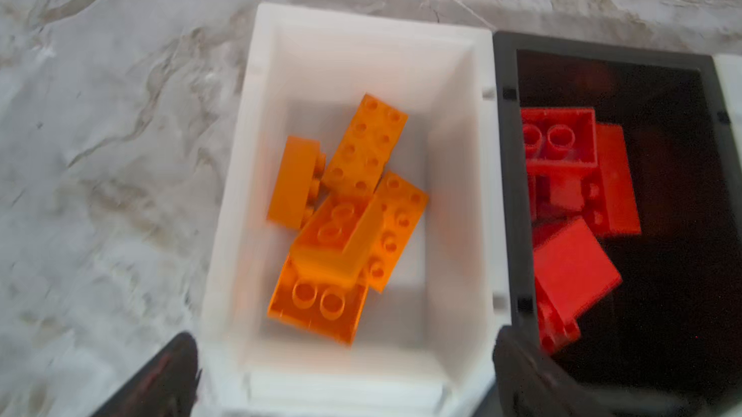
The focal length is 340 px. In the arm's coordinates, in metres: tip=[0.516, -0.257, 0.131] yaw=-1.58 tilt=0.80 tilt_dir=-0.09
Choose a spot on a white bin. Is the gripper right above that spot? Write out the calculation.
White bin: pixel (416, 372)
Spot straight below the gripper: (326, 323)
Error right in the image: about 0.042 m
Error up in the image: about -0.020 m
Image right, in the arm's axes = (cos(yaw), sin(yaw)) = (cos(-1.58), sin(-1.58)) = (-0.009, -1.000)
Image up, in the arm's axes = (-sin(yaw), cos(yaw)) = (1.000, -0.009)
Move = error right * image right + error up * image up = 0.042 * (-0.009, -1.000) + (-0.020) * (1.000, -0.009) = (-0.020, -0.042) m
Goal = tip + move = (0.516, -0.257) + (-0.020, -0.042) = (0.496, -0.299) m
Distance to move = sqrt((-0.020)^2 + (-0.042)^2) = 0.047 m
Lined up (within 0.02 m)? 0.047 >= 0.02, so no
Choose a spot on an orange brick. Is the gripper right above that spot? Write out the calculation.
Orange brick: pixel (352, 175)
Spot straight below the gripper: (326, 323)
Error right in the image: about 0.014 m
Error up in the image: about 0.076 m
Image right, in the arm's axes = (cos(yaw), sin(yaw)) = (cos(-1.58), sin(-1.58)) = (-0.009, -1.000)
Image up, in the arm's axes = (-sin(yaw), cos(yaw)) = (1.000, -0.009)
Move = error right * image right + error up * image up = 0.014 * (-0.009, -1.000) + 0.076 * (1.000, -0.009) = (0.076, -0.015) m
Goal = tip + move = (0.516, -0.257) + (0.076, -0.015) = (0.592, -0.272) m
Distance to move = sqrt(0.076^2 + (-0.015)^2) = 0.077 m
Lined up (within 0.02 m)? 0.077 >= 0.02, so no
